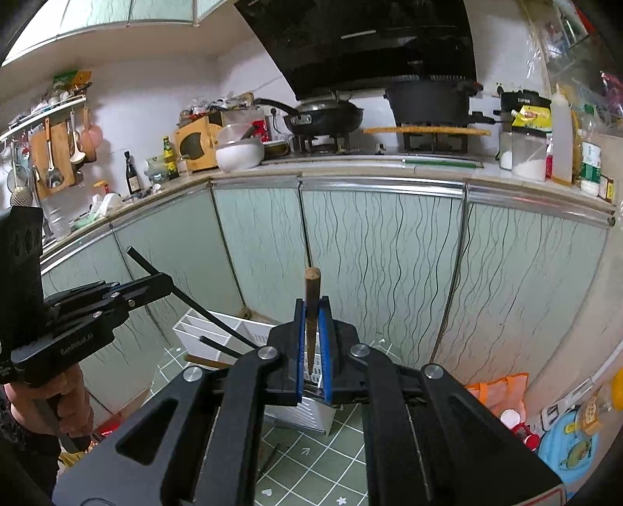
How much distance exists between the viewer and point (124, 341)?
0.65 meters

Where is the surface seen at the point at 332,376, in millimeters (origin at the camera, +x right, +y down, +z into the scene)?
(8, 42, 72)

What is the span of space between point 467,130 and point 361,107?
629 mm

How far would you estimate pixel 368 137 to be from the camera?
103.3 cm

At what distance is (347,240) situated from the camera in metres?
0.67

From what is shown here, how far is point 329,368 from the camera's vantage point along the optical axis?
0.07m

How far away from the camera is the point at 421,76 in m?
0.58

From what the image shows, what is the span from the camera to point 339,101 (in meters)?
0.73

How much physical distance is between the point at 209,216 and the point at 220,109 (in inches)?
21.31

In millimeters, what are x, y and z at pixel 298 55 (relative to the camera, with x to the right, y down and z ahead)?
(-51, -886, 828)

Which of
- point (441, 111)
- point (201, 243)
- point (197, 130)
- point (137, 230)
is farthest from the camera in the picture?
point (197, 130)

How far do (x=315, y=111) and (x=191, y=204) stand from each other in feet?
1.93

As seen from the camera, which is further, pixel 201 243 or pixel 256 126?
pixel 201 243

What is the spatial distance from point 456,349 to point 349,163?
0.63 meters

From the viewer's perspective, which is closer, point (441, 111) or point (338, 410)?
point (338, 410)

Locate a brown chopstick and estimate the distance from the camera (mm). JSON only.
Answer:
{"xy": [312, 300], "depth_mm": 113}

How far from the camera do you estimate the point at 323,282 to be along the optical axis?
2.604 feet

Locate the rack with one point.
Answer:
(218, 331)

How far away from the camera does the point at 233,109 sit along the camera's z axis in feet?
3.35
